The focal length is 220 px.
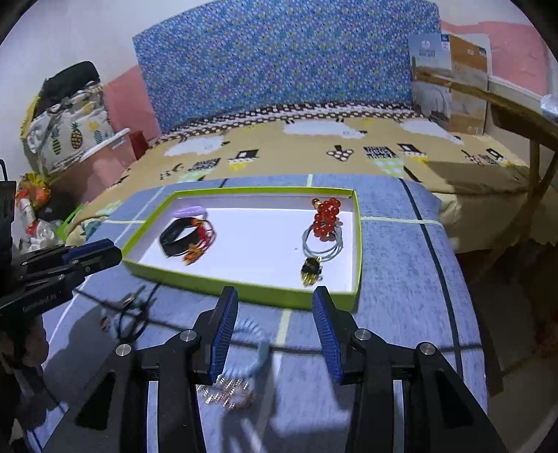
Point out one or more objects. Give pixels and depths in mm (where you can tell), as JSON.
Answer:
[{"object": "pink trinket", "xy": [228, 391], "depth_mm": 133}, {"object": "grey ring", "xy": [322, 247]}, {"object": "red bead bracelet", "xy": [324, 220]}, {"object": "pineapple-print bag", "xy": [68, 135]}, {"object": "black cord", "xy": [133, 316]}, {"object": "gold-black charm", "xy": [310, 271], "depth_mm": 204}]

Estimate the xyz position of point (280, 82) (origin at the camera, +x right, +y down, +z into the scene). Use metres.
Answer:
(0.012, -0.836, 1.100)

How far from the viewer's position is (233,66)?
1.042m

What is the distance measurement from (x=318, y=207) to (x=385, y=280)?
4.30 inches

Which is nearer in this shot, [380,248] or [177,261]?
[380,248]

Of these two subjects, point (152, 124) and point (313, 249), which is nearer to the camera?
point (313, 249)

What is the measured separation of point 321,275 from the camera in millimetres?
212

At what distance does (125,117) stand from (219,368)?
5.893 ft

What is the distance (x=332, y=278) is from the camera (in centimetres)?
20.7

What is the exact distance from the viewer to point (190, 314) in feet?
0.630

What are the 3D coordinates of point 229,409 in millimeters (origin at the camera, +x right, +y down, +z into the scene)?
(-36, 135, 121)

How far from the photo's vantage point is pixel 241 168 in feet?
1.975

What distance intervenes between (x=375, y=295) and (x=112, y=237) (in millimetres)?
416

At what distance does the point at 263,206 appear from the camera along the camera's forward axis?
1.014 feet

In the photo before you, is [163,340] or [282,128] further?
[282,128]

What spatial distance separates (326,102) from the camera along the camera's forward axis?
115.8 cm

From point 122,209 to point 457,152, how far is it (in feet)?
3.362

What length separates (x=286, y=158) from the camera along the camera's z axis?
0.628 m
